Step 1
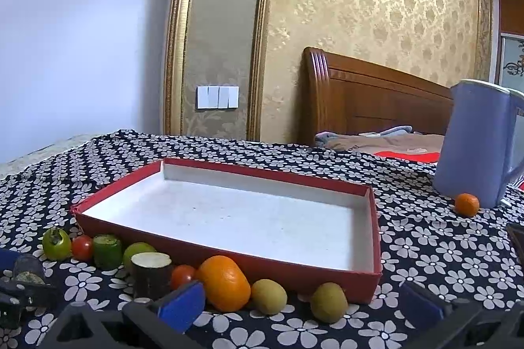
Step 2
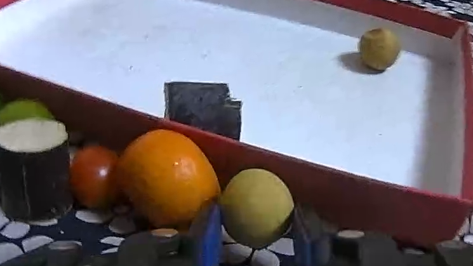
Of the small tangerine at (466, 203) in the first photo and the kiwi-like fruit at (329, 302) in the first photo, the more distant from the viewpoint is the small tangerine.
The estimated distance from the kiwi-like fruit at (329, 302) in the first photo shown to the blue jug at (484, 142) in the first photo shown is 43.8 cm.
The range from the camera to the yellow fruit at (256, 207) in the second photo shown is 14.1 cm.
